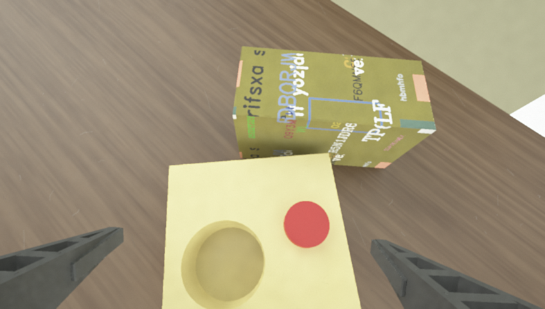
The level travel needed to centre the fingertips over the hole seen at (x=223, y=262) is 1.6 cm.
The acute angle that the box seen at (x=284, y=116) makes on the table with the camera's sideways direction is 3°.
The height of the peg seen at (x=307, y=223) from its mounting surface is 0.6 cm.
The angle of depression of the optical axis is 67°.
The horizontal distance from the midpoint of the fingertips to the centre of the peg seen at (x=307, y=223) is 3.2 cm.
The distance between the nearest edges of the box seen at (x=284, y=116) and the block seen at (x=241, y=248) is 0.6 cm.
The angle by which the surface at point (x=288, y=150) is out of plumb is 0°.
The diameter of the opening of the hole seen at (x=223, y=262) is 4.3 cm.
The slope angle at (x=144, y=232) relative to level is 0°.
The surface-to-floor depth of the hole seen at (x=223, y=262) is 3.2 cm.
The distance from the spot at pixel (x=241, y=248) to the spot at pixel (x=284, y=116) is 9.0 cm.
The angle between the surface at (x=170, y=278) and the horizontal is 0°.
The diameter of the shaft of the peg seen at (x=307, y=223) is 2.4 cm.
